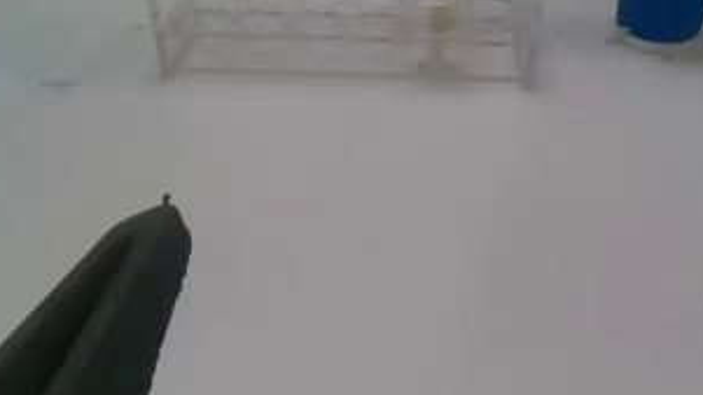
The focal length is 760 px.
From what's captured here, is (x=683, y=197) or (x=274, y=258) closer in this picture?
(x=274, y=258)

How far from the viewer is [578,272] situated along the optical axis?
34.4 cm

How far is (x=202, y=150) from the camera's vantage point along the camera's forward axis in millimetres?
434

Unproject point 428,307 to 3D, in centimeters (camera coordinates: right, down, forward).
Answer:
(3.4, 4.8, 33.0)

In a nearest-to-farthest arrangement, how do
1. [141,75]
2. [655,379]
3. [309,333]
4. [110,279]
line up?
1. [110,279]
2. [655,379]
3. [309,333]
4. [141,75]

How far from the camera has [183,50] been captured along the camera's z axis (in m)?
0.507

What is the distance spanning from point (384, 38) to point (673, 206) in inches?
8.12

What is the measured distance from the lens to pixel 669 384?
0.954ft

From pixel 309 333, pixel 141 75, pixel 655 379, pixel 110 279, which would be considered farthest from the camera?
pixel 141 75

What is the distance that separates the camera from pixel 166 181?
41.1 cm

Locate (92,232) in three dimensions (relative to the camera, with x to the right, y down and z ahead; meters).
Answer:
(-0.125, 0.018, 0.379)

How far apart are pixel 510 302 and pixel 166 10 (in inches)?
11.48

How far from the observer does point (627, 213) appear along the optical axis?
14.88 inches

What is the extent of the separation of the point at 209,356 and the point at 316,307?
0.051 meters

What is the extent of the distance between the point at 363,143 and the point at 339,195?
4.8cm

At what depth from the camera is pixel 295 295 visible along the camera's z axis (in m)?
0.340

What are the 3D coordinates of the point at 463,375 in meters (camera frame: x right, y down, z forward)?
(0.046, 0.072, 0.299)

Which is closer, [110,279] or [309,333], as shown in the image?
[110,279]

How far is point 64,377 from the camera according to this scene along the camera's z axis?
0.084 m

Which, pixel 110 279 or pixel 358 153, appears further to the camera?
pixel 358 153

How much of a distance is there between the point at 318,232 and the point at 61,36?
0.941 ft

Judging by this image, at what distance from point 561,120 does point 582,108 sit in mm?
20

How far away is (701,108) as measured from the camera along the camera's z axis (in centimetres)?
45.8
